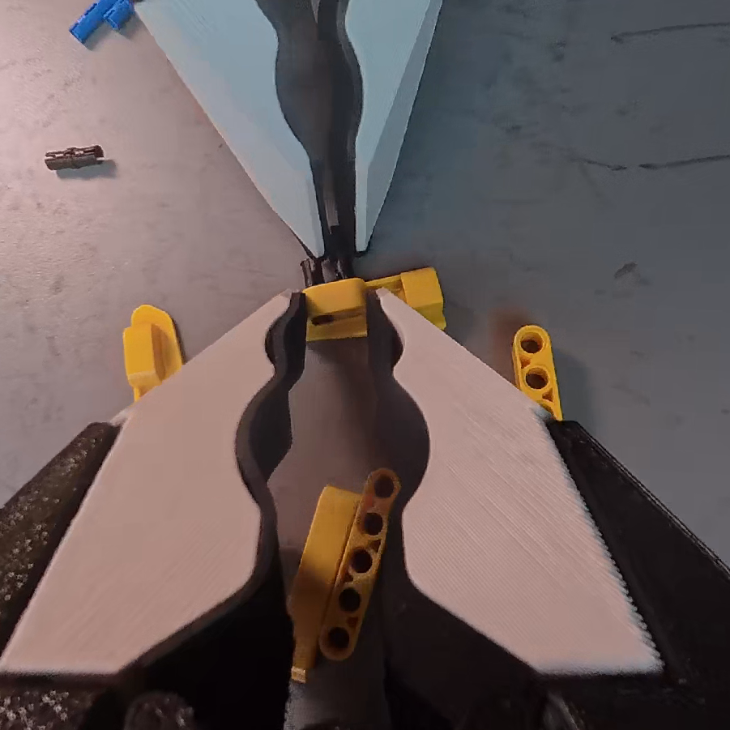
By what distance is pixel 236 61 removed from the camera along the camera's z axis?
12.7 centimetres

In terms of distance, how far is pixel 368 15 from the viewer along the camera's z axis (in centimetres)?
12.9

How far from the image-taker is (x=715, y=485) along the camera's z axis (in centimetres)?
13.8

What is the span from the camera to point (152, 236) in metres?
0.17

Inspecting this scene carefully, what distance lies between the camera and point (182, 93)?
183mm

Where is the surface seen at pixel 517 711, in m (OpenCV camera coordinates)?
(0.014, 0.032, 0.060)

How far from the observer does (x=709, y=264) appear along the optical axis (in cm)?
15.0

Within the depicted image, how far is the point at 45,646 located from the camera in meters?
0.07

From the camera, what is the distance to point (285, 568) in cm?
14.6

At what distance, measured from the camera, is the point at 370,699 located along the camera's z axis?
0.14 metres
